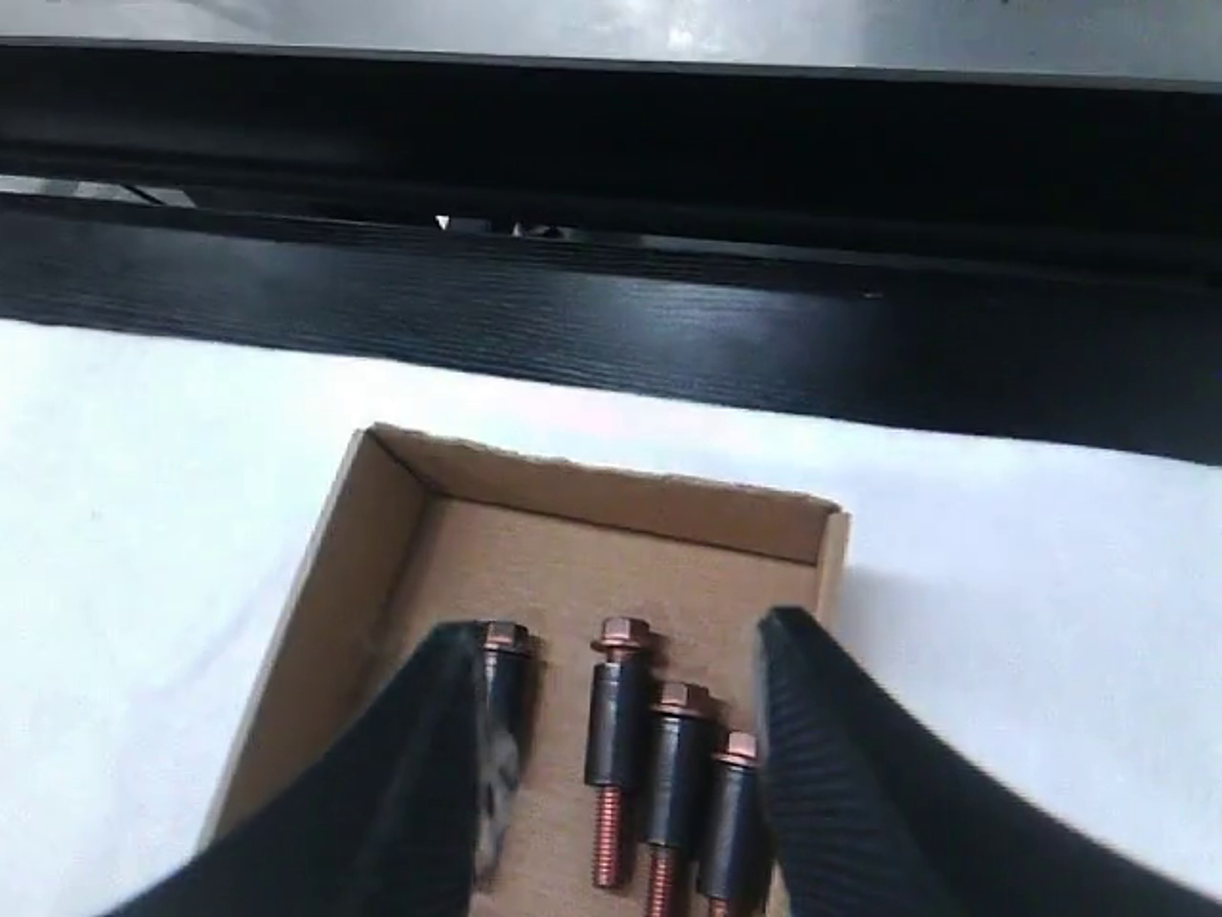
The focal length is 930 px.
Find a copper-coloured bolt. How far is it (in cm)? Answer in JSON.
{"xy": [621, 686], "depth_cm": 27.0}
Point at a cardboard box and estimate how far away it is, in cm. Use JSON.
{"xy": [440, 530], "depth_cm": 30.7}
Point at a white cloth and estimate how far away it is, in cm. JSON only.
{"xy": [1033, 587], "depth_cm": 27.7}
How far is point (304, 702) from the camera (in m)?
0.266
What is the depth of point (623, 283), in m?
0.343
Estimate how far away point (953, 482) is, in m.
0.293
